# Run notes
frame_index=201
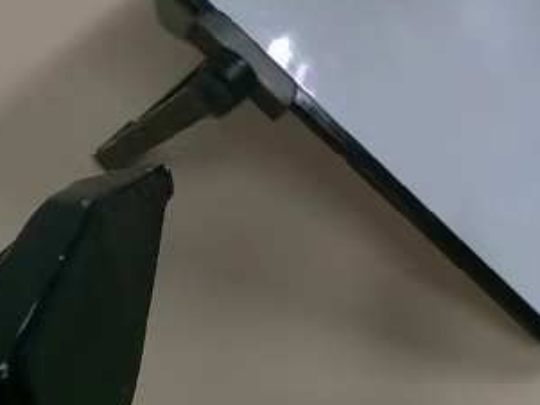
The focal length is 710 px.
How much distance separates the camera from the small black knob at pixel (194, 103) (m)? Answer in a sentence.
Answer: By my estimate, the small black knob at pixel (194, 103) is 0.186 m from the camera.
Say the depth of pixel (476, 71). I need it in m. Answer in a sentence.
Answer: Relative to the camera, pixel (476, 71) sits at a depth of 0.216 m.
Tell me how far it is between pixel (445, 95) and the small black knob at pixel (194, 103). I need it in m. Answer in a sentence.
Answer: The vector from pixel (445, 95) to the small black knob at pixel (194, 103) has a length of 0.076 m.
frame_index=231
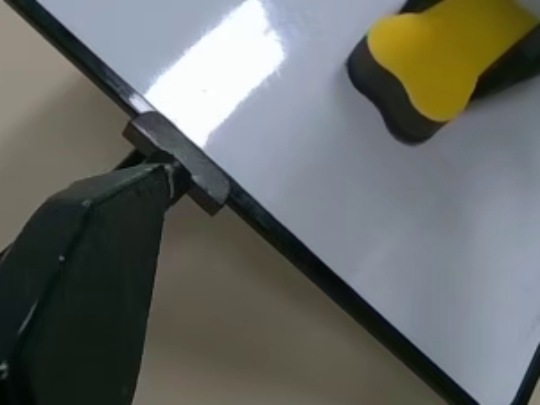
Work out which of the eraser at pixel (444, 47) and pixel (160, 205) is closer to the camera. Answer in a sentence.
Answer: Between the eraser at pixel (444, 47) and pixel (160, 205), the lens is nearest to pixel (160, 205).
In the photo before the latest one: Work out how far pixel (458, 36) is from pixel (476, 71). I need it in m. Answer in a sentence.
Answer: Measured point to point, pixel (458, 36) and pixel (476, 71) are 0.012 m apart.
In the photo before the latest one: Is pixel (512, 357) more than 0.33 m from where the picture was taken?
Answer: No
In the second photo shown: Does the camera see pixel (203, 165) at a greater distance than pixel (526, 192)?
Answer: No
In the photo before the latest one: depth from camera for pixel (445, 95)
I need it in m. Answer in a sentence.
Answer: The range from the camera to pixel (445, 95) is 0.209 m.
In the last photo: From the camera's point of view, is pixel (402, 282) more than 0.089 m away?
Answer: Yes
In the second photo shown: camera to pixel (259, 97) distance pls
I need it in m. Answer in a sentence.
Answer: The range from the camera to pixel (259, 97) is 0.204 m.
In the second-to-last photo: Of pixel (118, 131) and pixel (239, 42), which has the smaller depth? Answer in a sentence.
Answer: Of the two, pixel (118, 131) and pixel (239, 42), the one nearest the camera is pixel (239, 42).
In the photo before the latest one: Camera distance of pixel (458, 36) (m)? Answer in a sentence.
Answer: The estimated depth of pixel (458, 36) from the camera is 0.216 m.
